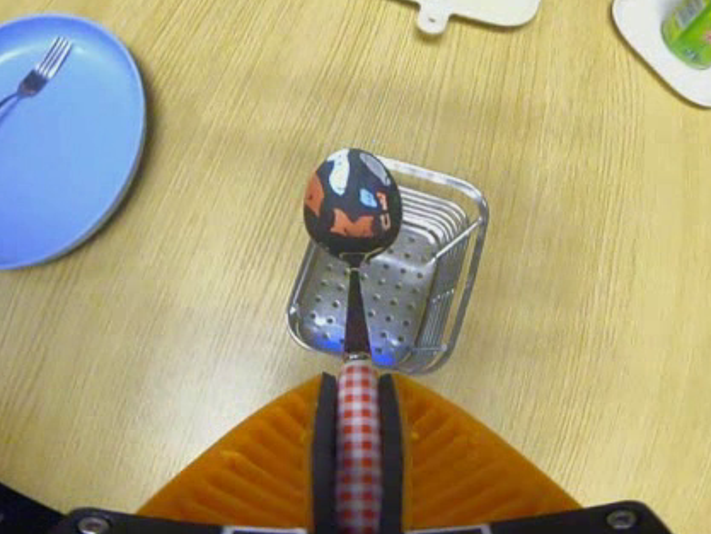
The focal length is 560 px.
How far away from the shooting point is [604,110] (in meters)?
0.36

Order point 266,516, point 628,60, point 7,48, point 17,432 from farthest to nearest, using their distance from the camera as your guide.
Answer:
point 628,60
point 7,48
point 17,432
point 266,516

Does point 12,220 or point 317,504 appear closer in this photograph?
point 317,504

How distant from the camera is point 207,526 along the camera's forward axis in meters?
0.08

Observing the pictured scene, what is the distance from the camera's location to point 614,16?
1.182ft

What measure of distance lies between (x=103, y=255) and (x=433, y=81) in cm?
25.3

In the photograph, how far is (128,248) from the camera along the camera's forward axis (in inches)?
12.73

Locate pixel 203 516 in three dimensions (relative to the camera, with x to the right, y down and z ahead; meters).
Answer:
(-0.026, 0.053, 0.089)

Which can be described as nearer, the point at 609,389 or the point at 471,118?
the point at 609,389

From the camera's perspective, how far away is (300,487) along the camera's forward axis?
10.0 cm

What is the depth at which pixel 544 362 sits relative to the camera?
32.4 cm

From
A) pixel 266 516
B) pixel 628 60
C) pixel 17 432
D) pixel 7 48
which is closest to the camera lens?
pixel 266 516

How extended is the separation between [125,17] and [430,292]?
0.31m

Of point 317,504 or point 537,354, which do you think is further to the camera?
point 537,354

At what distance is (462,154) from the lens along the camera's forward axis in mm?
346

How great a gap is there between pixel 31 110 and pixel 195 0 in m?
0.15

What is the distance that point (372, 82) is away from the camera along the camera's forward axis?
35.2cm

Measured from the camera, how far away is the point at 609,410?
32.1 cm

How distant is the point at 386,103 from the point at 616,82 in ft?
0.59

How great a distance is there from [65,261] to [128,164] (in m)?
0.08

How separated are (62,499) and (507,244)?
1.113ft

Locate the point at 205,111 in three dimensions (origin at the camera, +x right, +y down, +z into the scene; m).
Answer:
(-0.099, -0.113, 0.341)

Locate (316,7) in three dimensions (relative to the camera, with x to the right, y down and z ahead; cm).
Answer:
(-2.9, -21.2, 36.1)
